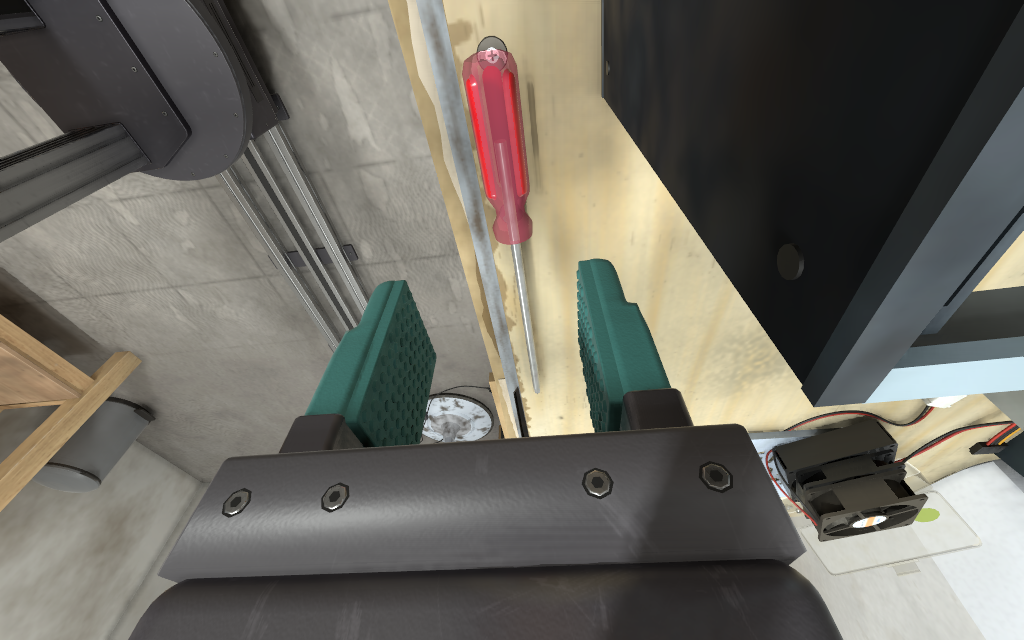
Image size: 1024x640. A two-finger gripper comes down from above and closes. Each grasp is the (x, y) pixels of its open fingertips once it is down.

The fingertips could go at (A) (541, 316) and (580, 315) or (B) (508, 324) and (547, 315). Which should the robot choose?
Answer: B

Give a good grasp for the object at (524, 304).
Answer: [[509, 324], [547, 321]]

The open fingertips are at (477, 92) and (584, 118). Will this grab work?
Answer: No

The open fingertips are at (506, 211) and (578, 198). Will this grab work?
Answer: No

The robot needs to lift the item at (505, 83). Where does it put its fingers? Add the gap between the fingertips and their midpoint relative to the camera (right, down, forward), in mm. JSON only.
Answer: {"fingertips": [[473, 195], [546, 182]], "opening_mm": 41, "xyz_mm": [-1, -71, 205]}

